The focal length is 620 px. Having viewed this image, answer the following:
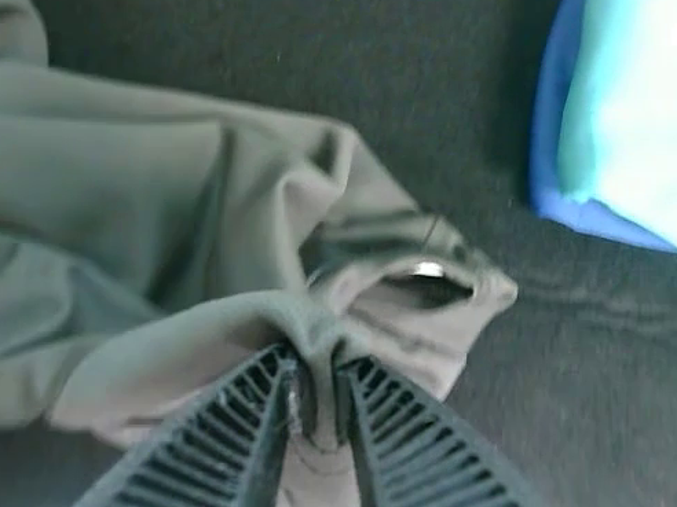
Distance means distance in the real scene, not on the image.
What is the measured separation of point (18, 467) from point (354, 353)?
0.544 feet

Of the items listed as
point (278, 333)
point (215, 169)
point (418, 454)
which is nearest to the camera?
point (418, 454)

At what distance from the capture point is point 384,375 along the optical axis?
118 millimetres

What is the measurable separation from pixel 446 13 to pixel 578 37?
0.059 m

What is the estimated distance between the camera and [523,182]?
0.264 m

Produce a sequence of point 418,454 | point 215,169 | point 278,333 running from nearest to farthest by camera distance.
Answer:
point 418,454 < point 278,333 < point 215,169

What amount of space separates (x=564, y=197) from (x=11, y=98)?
200 millimetres

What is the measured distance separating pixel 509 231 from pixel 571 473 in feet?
0.329

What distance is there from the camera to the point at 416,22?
0.899 feet

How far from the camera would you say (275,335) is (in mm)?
133

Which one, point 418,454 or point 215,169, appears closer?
point 418,454

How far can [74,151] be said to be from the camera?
0.701 ft

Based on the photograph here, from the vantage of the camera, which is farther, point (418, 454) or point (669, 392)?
point (669, 392)

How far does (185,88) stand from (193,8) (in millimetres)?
36

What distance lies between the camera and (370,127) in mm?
263

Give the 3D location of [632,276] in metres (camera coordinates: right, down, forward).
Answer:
(0.125, 0.010, 0.261)

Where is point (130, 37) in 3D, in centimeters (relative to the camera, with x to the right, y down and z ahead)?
(-8.6, -8.9, 26.3)

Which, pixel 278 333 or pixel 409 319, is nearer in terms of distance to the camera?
pixel 278 333

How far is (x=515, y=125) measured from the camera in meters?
0.269

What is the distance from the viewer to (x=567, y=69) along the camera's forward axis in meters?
0.253

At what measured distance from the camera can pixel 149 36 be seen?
264 mm

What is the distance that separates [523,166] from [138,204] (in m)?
0.157

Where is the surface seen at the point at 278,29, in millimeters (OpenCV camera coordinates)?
(-25, -96, 269)
